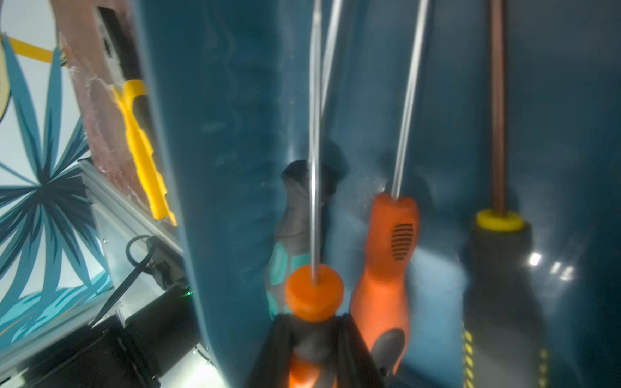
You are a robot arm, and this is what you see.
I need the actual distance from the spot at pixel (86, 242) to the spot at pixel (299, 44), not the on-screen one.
approx. 21.5 inches
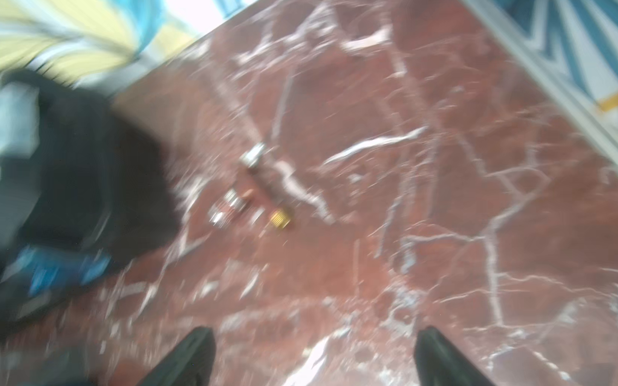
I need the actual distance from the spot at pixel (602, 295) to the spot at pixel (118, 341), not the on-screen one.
approx. 21.8 inches
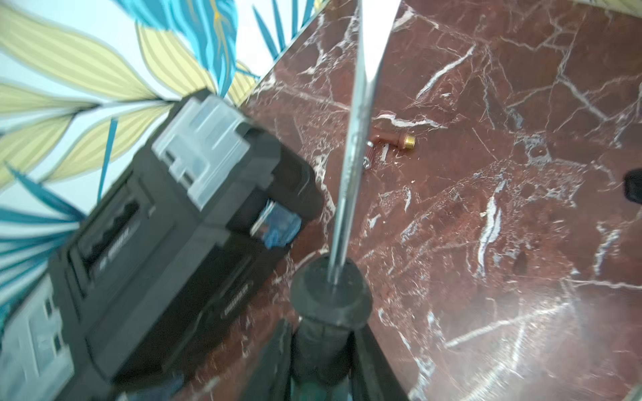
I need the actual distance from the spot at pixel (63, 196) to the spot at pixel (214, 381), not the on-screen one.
approx. 16.4 inches
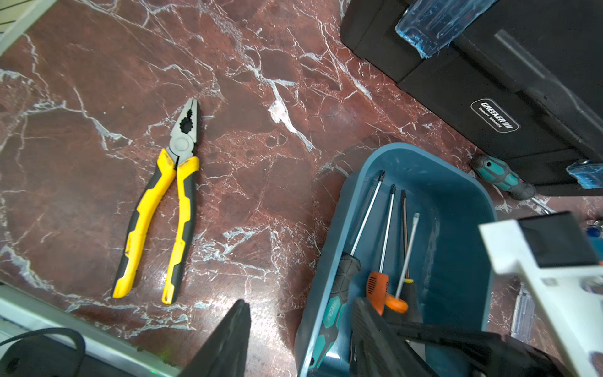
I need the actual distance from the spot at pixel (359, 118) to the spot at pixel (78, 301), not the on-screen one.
approx. 12.8 inches
